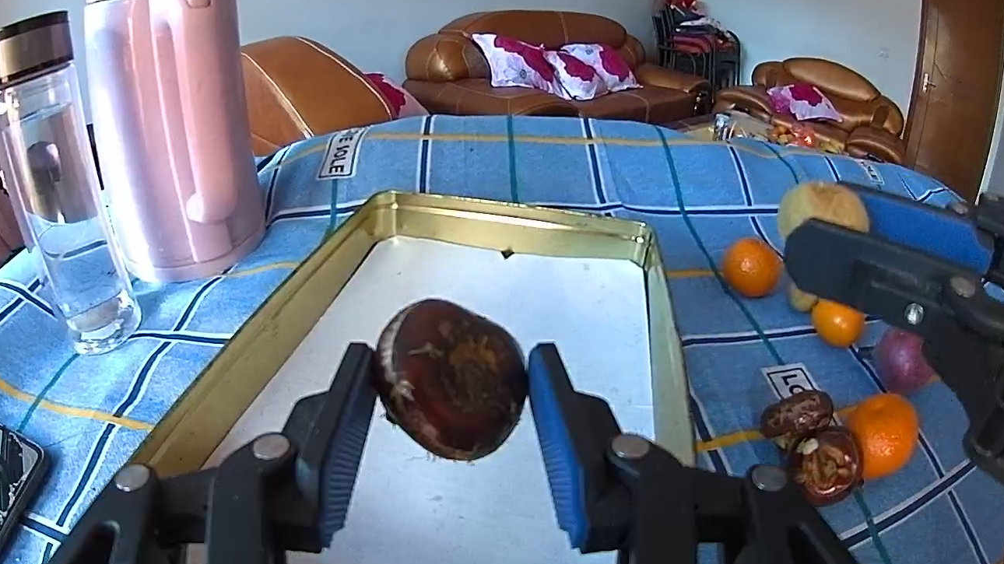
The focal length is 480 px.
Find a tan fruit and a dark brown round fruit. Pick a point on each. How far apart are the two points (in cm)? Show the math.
Tan fruit: at (821, 208), depth ≈ 9.2 cm
Dark brown round fruit: at (452, 375), depth ≈ 10.8 cm
Gap in the image plane ≈ 10.0 cm
Depth gap = 10.8 − 9.2 = 1.6 cm
Distance = √(gap in the image plane² + depth gap²) = √(10.0² + 1.6²) = 10.1 cm
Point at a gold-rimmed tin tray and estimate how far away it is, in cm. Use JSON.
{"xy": [665, 327], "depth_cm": 22.0}
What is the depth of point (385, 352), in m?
0.109
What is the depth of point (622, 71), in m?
2.858
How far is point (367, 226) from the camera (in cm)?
32.9
